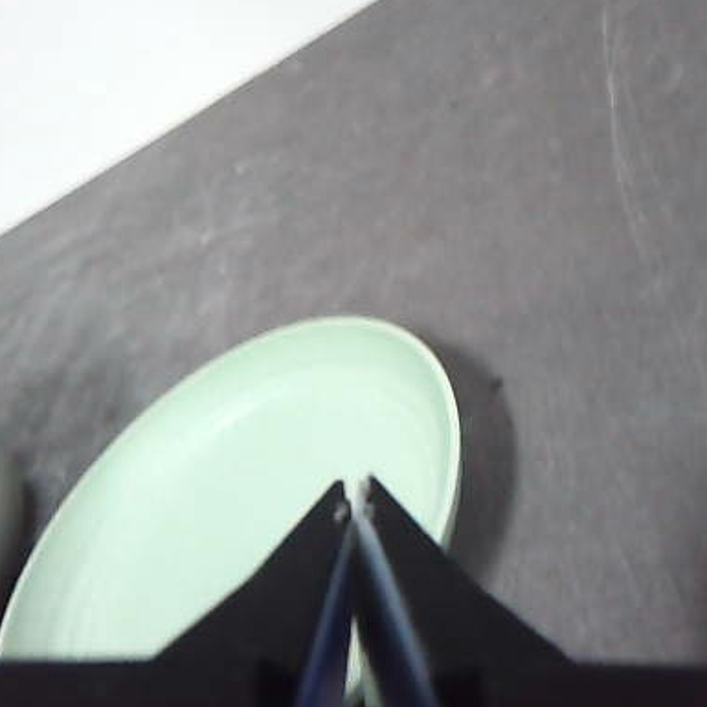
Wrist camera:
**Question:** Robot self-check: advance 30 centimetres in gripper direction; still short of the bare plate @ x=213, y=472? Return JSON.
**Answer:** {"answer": false}

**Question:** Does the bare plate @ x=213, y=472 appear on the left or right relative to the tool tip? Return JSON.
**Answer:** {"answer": "left"}

